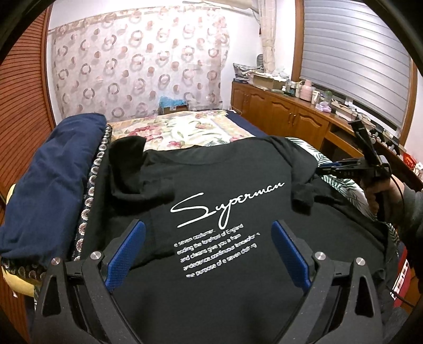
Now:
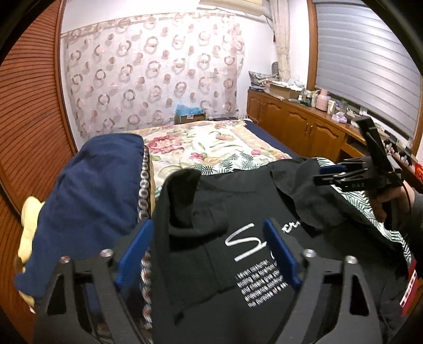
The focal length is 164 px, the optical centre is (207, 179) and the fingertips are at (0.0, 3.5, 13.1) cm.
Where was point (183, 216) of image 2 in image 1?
[131, 183]
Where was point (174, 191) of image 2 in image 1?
[119, 157]
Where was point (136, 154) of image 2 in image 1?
[95, 129]
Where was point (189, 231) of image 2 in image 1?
[134, 196]
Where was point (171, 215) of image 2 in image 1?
[116, 178]
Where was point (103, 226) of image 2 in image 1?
[56, 184]
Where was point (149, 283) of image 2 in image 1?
[84, 235]
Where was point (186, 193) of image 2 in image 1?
[131, 160]
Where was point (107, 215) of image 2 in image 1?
[61, 176]
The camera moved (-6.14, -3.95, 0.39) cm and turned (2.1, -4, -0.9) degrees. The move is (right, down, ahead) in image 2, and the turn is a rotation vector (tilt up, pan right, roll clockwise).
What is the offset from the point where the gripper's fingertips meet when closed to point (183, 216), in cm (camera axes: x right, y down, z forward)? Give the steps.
In image 1: (131, 183)
Lens distortion: too large to triangulate
Depth ≈ 22.1 cm
Right of the camera = (x - centre x) * depth / focal length = (183 - 207) * 22.1 / 164 = -3.2 cm
Down from the camera = (y - centre y) * depth / focal length = (216 - 179) * 22.1 / 164 = 5.0 cm
From the fingertips = (right, down, depth) - fingertips = (-3.2, 5.0, 22.1) - (0.0, 3.5, 13.1) = (-3.2, 1.5, 9.0) cm
Would closing now pinch that exact spot? no
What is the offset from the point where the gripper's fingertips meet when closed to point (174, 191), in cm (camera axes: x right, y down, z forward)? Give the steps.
In image 1: (119, 157)
Lens distortion: too large to triangulate
Depth ≈ 19.8 cm
Right of the camera = (x - centre x) * depth / focal length = (174 - 207) * 19.8 / 164 = -4.0 cm
Down from the camera = (y - centre y) * depth / focal length = (191 - 179) * 19.8 / 164 = 1.4 cm
From the fingertips = (right, down, depth) - fingertips = (-4.0, 1.4, 19.8) - (0.0, 3.5, 13.1) = (-4.0, -2.1, 6.7) cm
Would closing now pinch that exact spot? no
